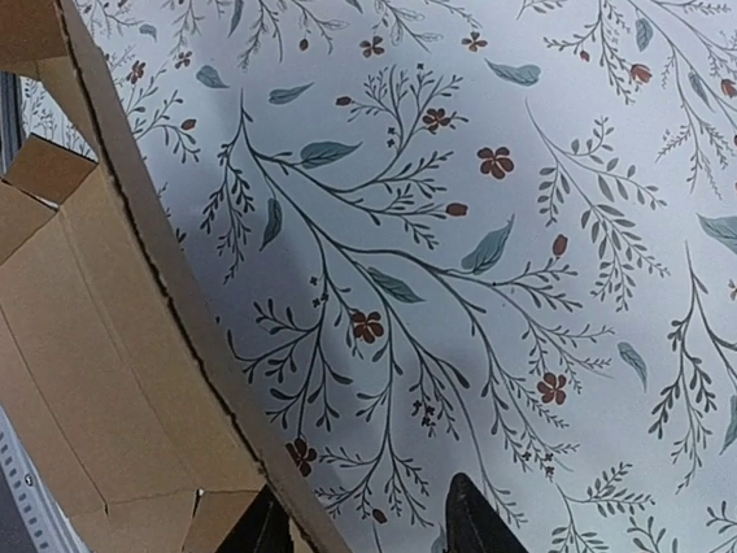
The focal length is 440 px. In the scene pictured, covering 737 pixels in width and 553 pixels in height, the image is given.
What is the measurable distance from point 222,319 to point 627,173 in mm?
213

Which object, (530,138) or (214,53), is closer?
(530,138)

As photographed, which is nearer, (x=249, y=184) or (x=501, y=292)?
(x=501, y=292)

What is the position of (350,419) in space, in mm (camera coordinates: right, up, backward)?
(-8, -67, -199)

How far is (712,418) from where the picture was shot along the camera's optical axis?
0.504 feet

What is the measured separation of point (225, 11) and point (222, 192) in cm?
13.5

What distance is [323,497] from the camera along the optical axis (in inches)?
7.84

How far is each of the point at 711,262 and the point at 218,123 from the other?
0.270 metres

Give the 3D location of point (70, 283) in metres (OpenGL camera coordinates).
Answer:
(-0.155, -0.004, -0.195)

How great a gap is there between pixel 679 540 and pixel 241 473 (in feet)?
0.718

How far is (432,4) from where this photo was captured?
211 millimetres

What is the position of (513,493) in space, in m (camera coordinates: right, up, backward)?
(0.065, -0.098, -0.176)

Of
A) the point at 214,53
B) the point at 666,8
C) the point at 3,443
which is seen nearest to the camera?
the point at 666,8

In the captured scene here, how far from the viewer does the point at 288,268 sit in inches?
8.49

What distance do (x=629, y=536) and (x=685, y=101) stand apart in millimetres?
211

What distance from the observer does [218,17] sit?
25.1cm

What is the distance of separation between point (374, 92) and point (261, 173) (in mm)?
73

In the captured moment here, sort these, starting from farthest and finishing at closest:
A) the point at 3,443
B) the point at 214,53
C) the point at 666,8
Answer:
the point at 3,443 > the point at 214,53 > the point at 666,8

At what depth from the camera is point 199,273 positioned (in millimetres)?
230

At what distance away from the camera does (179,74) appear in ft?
0.830

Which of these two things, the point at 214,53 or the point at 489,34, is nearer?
the point at 489,34

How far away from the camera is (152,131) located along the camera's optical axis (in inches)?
9.95

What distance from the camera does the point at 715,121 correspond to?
0.540 feet
